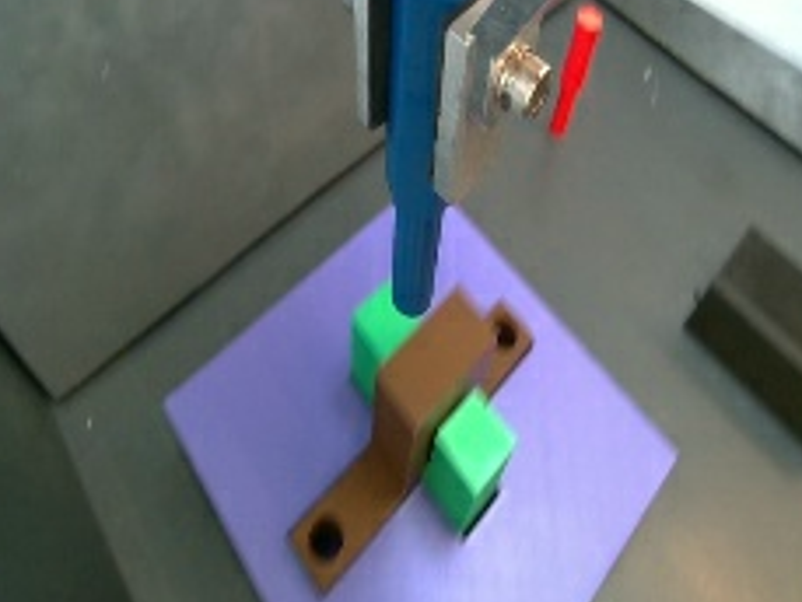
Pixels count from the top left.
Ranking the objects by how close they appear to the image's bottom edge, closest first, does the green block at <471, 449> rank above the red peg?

Yes.

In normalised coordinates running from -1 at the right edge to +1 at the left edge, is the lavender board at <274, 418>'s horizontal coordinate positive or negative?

Positive.

